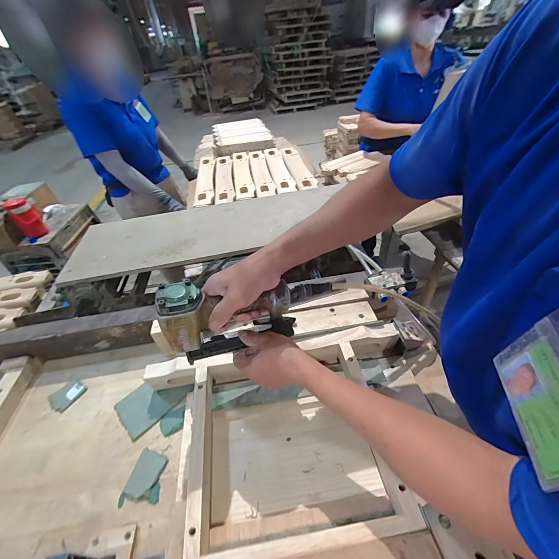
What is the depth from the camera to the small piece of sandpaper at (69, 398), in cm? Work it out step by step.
Edge pixels: (51, 408), (82, 382)
True size parallel to the image plane ≈ 8.3 cm
Size in pixels = √((82 − 51)² + (408 − 382)²) = 40 px
Focal length ≈ 280 px
Depth = focal length × true size ÷ size in pixels = 280 × 8.3 ÷ 40 = 58.1 cm
